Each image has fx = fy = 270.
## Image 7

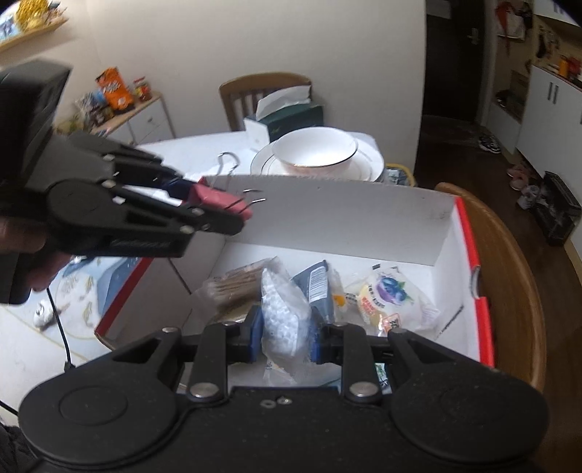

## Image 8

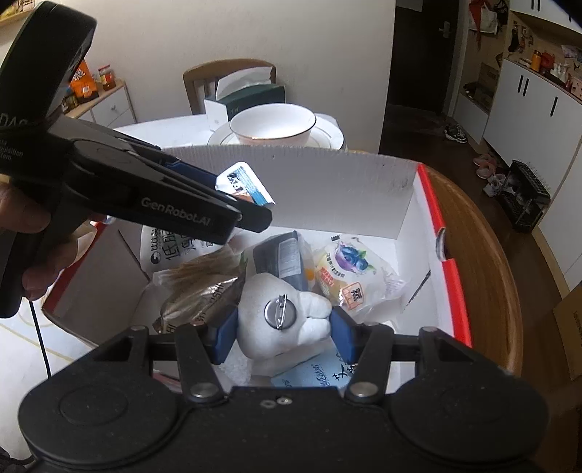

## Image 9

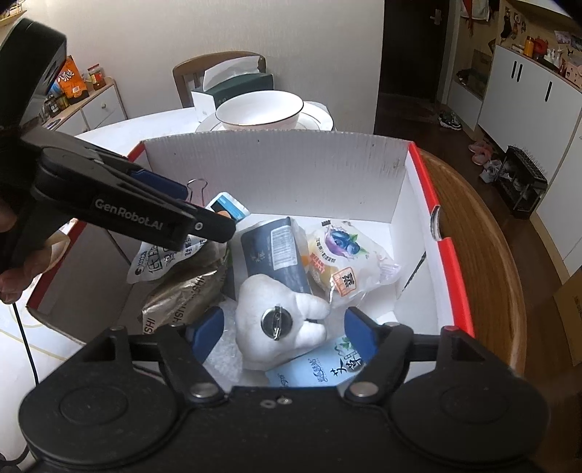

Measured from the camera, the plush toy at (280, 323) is 15 cm away.
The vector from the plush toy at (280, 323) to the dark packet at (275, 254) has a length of 6 cm.
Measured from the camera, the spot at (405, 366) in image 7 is 6 cm away.
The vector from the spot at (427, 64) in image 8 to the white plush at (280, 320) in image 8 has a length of 305 cm.
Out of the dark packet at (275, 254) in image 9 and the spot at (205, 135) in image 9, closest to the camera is the dark packet at (275, 254) in image 9.
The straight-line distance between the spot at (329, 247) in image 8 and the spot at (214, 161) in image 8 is 15 cm.
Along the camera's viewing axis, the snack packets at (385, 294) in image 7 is 23 cm out.
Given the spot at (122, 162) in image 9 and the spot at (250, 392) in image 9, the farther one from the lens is the spot at (122, 162) in image 9.
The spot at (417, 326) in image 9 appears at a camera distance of 17 cm.
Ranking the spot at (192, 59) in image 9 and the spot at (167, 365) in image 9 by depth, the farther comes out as the spot at (192, 59) in image 9.
